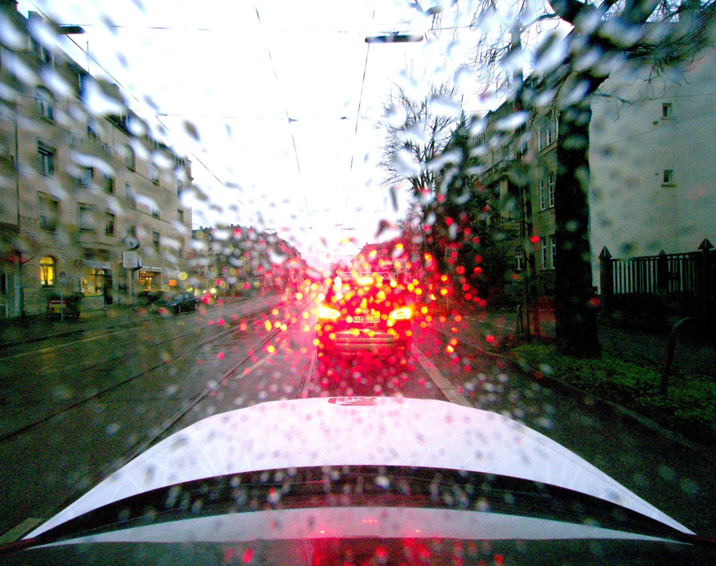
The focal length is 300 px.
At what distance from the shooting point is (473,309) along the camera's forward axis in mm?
15914

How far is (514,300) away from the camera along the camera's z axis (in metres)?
16.3

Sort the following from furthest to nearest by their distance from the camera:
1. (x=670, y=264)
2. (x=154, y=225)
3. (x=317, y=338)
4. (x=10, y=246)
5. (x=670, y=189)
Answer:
(x=154, y=225) > (x=670, y=189) > (x=10, y=246) > (x=670, y=264) > (x=317, y=338)

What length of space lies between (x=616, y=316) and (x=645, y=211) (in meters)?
13.4

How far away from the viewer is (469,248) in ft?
66.7

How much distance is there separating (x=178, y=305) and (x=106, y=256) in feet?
24.5

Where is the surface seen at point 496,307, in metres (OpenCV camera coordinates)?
(7.44, 1.30, 16.41)

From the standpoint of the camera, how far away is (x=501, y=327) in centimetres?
1011

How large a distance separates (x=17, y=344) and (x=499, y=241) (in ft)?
84.3

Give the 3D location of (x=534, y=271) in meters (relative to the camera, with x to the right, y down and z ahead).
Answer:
(3.87, -0.24, 6.70)

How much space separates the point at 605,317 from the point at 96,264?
97.0 feet

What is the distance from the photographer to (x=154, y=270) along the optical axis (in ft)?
95.0

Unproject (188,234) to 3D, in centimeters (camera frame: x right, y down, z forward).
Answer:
(-2117, -592, 3652)

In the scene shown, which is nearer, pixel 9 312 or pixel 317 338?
pixel 317 338

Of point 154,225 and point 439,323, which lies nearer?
point 439,323

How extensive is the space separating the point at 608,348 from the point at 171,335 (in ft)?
38.6

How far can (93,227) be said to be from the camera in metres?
20.5

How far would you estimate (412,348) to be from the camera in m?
5.24

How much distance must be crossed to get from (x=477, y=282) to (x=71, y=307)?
869 inches

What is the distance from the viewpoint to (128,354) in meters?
6.98

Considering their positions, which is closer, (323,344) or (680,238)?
(323,344)

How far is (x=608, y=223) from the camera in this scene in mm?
17677

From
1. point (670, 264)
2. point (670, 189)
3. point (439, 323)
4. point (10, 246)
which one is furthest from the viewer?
point (670, 189)
